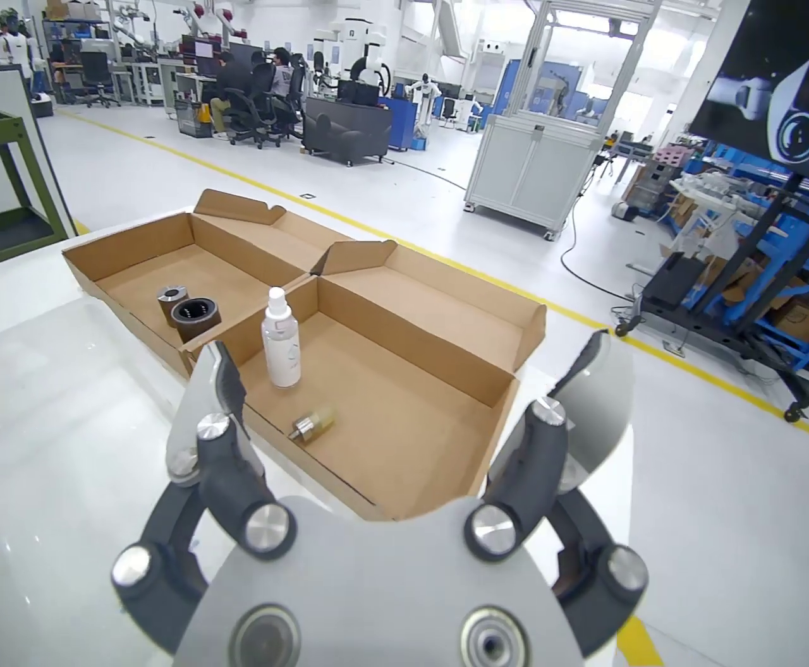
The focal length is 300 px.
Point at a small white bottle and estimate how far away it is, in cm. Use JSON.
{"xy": [279, 327], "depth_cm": 32.3}
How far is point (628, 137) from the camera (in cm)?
438.4
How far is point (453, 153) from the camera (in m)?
5.122
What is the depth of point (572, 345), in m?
1.554
